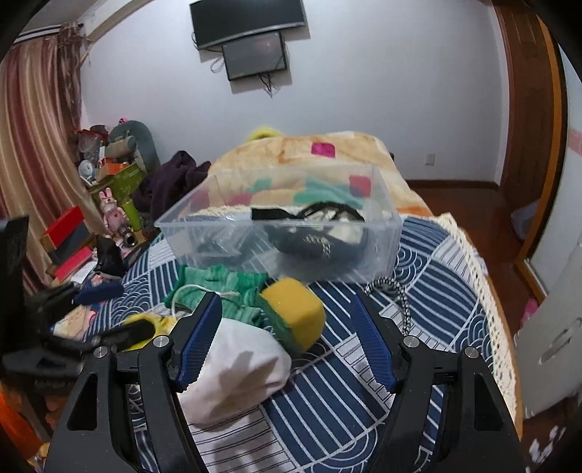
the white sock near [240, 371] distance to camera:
0.120m
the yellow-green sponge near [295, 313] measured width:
0.026m
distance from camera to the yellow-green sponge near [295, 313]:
0.127m
